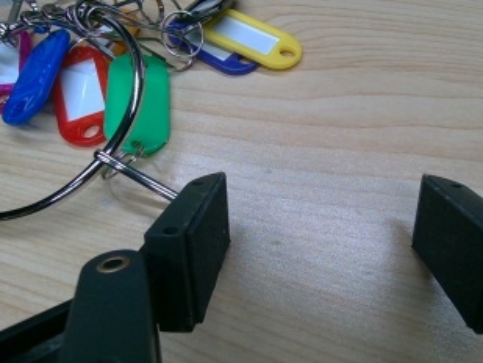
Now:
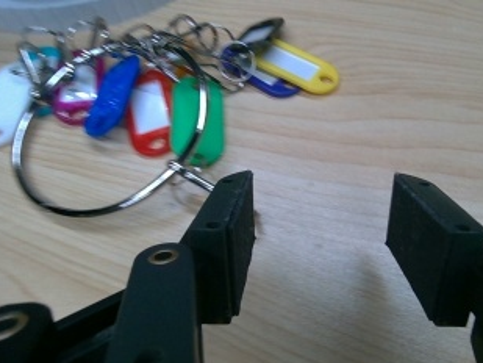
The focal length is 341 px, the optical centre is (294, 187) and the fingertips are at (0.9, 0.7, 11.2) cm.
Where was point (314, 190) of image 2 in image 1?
[272, 178]
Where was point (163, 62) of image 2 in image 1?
[96, 37]
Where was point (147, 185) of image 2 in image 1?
[74, 180]
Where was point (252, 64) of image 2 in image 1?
[202, 38]
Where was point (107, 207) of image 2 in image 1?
[24, 208]
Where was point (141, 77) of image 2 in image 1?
[72, 55]
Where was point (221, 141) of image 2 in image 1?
[166, 126]
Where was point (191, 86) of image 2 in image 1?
[130, 65]
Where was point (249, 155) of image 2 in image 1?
[198, 141]
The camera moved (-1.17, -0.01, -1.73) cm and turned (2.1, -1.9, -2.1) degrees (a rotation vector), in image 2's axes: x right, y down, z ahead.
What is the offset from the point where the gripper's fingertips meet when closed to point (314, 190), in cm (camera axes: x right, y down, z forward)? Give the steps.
In image 1: (272, 178)
Lens distortion: small
Corrected for the turn = (272, 178) rotated by (-2.1, 1.9, 2.1) degrees = (283, 190)
Parallax in x = 283 - 314 = -31 px
Pixels from centre = 283 - 294 = -11 px
Depth = (focal length · move right - pixels from centre · move ahead) / parallax = (341 · (-1.17) - (-11) · (-1.73)) / (-31) = (-398.97 - 19.03) / (-31) = -418 / (-31) = 13.5 cm
Right of the camera = (x - centre x) · depth / focal length = (314 - 294) · 13.5 / 341 = 0.8 cm
Down from the camera = (y - centre y) · depth / focal length = (190 - 187) · 13.5 / 341 = 0.1 cm
From the fingertips = (right, down, depth) - fingertips = (0.8, 0.1, 13.5) - (0.9, 0.7, 11.2) = (-0.1, -0.6, 2.3) cm
Between the fingers? no
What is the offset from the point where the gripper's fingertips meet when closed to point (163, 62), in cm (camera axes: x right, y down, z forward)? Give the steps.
In image 1: (96, 37)
Lens distortion: small
Corrected for the turn = (96, 37) rotated by (-2.1, 1.9, 2.1) degrees = (119, 48)
Parallax in x = 119 - 163 = -44 px
Pixels from centre = 119 - 294 = -175 px
Depth = (focal length · move right - pixels from centre · move ahead) / parallax = (341 · (-1.17) - (-175) · (-1.73)) / (-44) = (-398.97 - 302.75) / (-44) = -701.72 / (-44) = 15.9 cm
Right of the camera = (x - centre x) · depth / focal length = (163 - 294) · 15.9 / 341 = -6.1 cm
Down from the camera = (y - centre y) · depth / focal length = (62 - 187) · 15.9 / 341 = -5.8 cm
From the fingertips = (right, down, depth) - fingertips = (-6.1, -5.8, 15.9) - (0.9, 0.7, 11.2) = (-7.0, -6.5, 4.7) cm
Between the fingers? no
